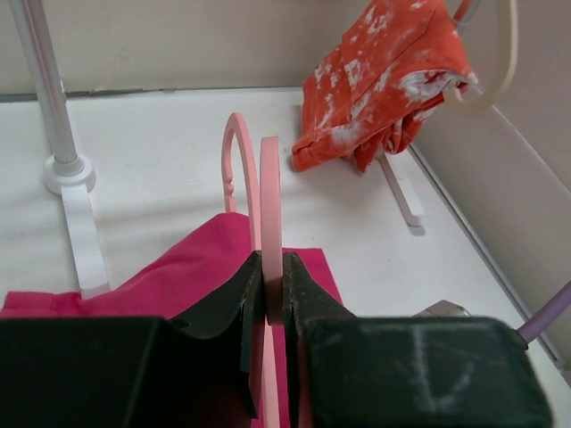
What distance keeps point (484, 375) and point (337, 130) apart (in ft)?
1.63

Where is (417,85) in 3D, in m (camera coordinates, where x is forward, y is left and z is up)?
(0.401, -0.150, 0.155)

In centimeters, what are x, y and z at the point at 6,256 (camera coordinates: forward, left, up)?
(39.4, 32.1, -4.2)

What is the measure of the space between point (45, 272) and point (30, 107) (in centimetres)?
27.5

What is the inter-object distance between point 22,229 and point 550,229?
74.2cm

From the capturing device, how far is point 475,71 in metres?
0.61

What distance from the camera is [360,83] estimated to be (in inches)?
19.49

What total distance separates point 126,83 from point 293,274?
601 mm

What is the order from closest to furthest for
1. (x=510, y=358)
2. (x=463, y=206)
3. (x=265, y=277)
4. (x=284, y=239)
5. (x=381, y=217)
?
(x=510, y=358) < (x=265, y=277) < (x=284, y=239) < (x=381, y=217) < (x=463, y=206)

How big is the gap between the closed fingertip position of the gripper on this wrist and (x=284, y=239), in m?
0.36

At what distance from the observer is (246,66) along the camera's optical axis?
665 mm

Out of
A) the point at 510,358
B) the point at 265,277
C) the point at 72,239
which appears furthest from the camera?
the point at 72,239

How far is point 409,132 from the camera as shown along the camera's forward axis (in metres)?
0.55

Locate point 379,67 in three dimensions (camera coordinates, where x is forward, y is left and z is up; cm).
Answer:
(46.4, -12.2, 20.3)

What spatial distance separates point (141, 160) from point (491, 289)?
0.58 metres

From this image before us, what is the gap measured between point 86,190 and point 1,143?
0.493ft

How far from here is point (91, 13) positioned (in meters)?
0.48

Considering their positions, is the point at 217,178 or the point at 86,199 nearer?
the point at 86,199

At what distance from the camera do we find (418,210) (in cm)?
58.3

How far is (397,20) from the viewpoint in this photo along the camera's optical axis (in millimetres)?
453

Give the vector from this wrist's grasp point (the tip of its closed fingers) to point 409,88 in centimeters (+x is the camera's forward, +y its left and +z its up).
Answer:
(25.4, -14.7, 16.8)

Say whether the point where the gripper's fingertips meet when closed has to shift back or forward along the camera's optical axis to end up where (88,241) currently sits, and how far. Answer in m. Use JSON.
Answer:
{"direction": "forward", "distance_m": 0.258}

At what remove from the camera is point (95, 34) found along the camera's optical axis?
19.92 inches

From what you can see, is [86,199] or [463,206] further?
[463,206]

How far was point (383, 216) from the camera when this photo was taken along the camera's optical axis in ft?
1.91

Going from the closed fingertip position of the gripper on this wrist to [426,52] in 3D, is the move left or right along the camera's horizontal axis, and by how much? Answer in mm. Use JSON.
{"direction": "right", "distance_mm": 167}

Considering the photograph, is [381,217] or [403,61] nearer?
[403,61]
